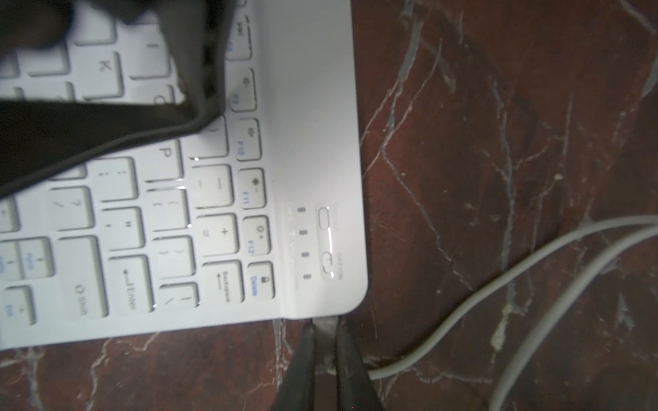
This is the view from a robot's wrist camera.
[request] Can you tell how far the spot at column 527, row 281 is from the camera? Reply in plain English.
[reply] It's about 0.102 m away.
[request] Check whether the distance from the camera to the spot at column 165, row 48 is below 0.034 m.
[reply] No
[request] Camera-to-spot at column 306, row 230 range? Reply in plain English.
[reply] It's about 0.088 m away.
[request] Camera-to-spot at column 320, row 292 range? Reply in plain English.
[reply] The spot at column 320, row 292 sits about 0.091 m away.
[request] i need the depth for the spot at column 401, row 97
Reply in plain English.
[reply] 0.090 m, roughly.
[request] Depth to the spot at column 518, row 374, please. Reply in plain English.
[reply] 0.107 m or so.
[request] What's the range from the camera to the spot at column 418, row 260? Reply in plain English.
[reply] Estimated at 0.097 m.
